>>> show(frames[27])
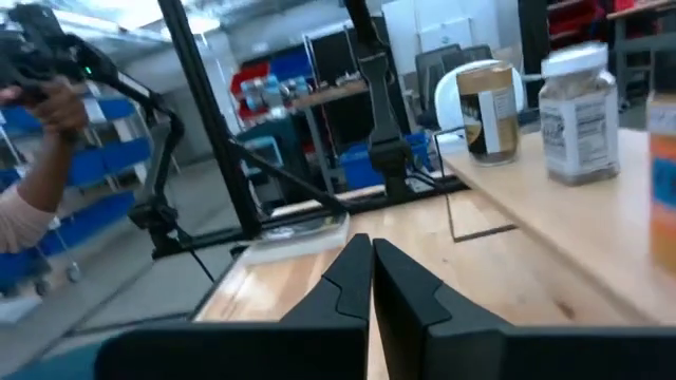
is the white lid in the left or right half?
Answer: right
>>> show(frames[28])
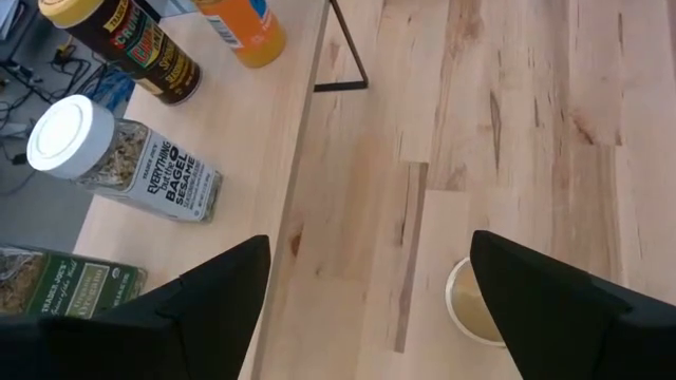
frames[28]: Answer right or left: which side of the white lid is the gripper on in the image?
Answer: right
